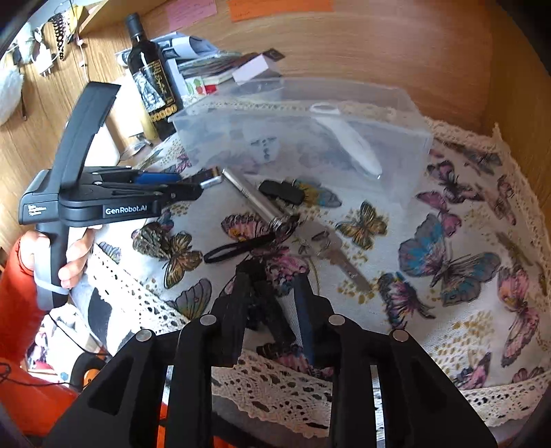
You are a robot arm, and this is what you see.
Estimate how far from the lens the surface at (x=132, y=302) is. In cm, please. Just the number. 13.9
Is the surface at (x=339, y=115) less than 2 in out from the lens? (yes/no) no
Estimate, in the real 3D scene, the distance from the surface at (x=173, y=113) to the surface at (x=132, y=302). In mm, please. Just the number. 335
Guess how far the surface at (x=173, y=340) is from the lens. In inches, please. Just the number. 2.7
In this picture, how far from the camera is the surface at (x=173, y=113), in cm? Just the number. 32.2
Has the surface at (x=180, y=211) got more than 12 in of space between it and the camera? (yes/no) no
